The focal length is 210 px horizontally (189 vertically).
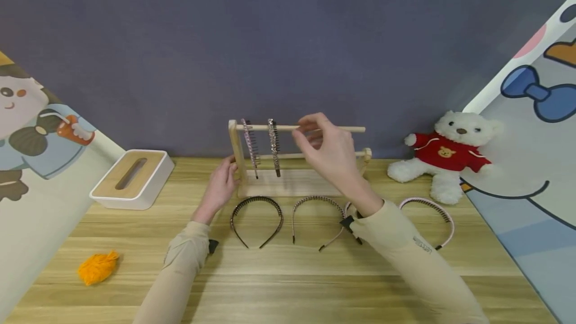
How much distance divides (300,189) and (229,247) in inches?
9.31

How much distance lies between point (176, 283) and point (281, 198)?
0.288 metres

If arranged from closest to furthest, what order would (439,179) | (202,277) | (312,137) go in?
(312,137), (202,277), (439,179)

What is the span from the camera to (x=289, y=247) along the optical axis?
0.467m

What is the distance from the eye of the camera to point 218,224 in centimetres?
50.6

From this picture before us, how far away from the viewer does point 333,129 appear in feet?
0.998

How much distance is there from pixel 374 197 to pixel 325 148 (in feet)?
0.346

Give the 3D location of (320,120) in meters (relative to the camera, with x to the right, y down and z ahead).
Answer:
(0.053, -0.072, 0.321)

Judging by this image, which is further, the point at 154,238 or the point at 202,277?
the point at 154,238

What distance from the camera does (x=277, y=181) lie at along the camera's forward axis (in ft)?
1.948

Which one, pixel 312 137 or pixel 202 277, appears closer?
pixel 312 137

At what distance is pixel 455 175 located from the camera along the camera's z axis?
572 millimetres

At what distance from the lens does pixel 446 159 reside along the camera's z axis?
1.865 ft

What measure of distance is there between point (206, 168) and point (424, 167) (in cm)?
64.5

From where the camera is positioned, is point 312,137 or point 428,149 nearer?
point 312,137

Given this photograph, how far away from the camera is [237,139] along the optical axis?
0.424 meters

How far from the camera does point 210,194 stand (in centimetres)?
42.6

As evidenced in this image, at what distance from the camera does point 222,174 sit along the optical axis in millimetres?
447

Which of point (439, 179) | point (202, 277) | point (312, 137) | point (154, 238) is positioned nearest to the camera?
point (312, 137)

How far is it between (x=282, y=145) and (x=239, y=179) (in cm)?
15.0

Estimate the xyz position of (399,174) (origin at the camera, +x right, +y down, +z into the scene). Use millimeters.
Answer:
(321, 40, 591)

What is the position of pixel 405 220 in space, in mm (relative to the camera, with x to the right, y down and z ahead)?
(171, 93, 300)

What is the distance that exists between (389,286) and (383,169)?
348mm
